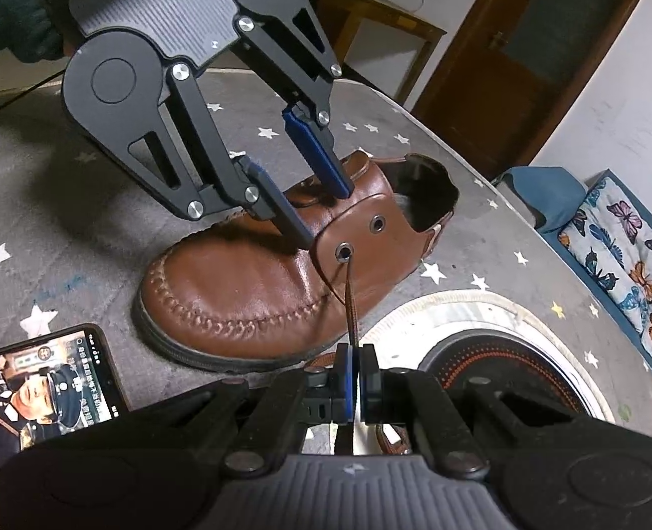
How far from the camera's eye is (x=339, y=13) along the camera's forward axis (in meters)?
2.59

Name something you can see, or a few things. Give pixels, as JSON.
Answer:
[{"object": "brown lace", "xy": [351, 302]}, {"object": "grey star-patterned cover", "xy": [28, 196]}]

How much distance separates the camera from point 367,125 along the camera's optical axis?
0.53 meters

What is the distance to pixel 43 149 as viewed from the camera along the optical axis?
258mm

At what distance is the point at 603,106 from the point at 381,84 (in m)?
1.58

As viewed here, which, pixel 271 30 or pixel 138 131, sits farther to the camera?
pixel 271 30

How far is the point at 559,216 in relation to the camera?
48.30 inches

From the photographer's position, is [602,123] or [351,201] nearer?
[351,201]

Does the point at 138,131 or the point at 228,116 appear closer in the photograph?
the point at 138,131

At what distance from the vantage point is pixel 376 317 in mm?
280

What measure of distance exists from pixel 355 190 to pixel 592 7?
2472 millimetres

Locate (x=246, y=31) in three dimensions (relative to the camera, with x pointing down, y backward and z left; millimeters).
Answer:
(-104, -141, 38)

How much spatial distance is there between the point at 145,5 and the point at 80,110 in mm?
49

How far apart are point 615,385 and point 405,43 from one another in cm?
256.6

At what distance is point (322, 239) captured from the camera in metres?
0.21

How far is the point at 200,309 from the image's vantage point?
0.18 metres

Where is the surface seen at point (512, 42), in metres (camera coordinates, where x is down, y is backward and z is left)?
(-1.463, -1.891, -1.196)

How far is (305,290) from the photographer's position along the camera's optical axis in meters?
0.21
